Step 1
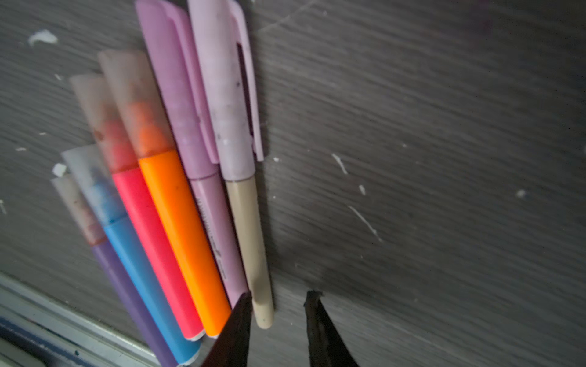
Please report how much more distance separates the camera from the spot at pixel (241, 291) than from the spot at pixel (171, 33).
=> 0.037 metres
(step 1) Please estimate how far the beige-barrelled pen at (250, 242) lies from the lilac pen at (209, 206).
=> 0.023 metres
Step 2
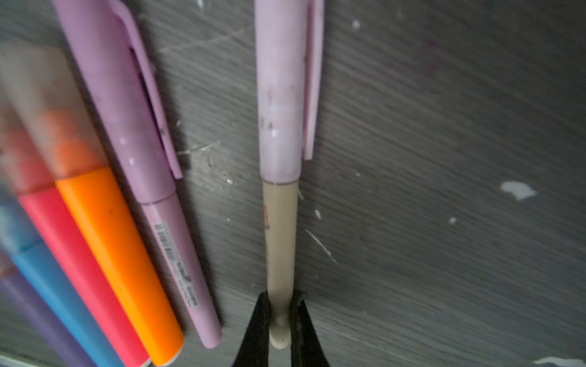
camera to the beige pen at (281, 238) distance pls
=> 0.071 metres
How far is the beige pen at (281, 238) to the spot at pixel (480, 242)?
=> 0.081 metres
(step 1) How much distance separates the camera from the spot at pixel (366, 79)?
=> 0.069 metres
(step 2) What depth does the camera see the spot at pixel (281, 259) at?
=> 0.074 metres
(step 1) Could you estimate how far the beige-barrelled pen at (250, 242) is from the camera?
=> 0.090 metres
